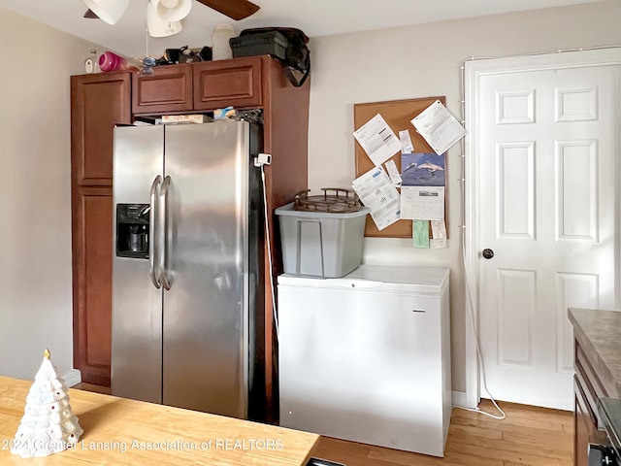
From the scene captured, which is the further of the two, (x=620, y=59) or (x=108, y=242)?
(x=108, y=242)

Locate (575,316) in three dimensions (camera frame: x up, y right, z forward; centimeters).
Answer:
(-29, 92, 160)

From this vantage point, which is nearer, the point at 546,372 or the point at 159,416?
the point at 159,416

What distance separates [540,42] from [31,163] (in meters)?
3.10

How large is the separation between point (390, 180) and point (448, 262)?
0.63 meters

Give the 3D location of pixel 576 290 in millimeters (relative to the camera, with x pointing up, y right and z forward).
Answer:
(-335, 1545, 2670)

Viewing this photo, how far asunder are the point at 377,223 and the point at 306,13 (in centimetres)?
132

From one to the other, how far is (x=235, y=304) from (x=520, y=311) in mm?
1708

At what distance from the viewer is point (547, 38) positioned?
2.61 m

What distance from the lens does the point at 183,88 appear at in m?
2.75

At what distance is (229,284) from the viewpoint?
2443 millimetres

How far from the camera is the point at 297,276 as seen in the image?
256 cm

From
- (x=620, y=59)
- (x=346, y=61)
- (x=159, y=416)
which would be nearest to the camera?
(x=159, y=416)

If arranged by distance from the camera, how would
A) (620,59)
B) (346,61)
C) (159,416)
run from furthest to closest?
(346,61) > (620,59) > (159,416)

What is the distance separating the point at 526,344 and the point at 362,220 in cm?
124

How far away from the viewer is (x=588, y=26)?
2.53 m

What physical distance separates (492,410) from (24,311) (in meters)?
2.91

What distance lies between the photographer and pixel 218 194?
2438 millimetres

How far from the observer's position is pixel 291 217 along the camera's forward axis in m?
2.53

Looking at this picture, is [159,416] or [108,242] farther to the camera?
[108,242]

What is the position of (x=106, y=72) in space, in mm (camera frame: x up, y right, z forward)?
(1020, -1297, 2922)

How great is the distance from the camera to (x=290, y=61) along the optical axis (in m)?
2.75

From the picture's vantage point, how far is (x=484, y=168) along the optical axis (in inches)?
110
